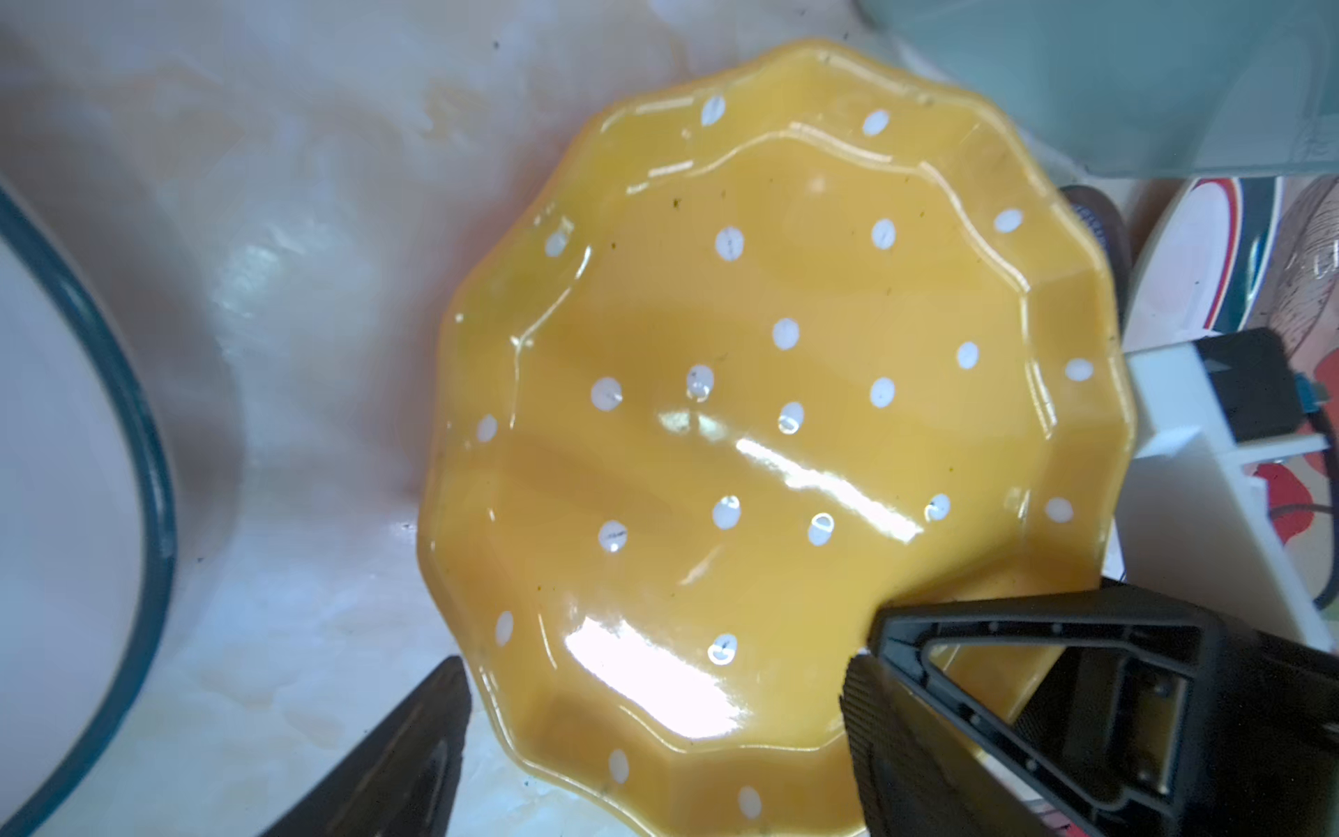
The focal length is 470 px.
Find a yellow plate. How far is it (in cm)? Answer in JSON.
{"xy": [783, 390], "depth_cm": 13.2}
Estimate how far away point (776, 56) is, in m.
0.105
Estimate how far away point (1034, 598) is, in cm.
14.0
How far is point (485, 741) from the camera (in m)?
0.157
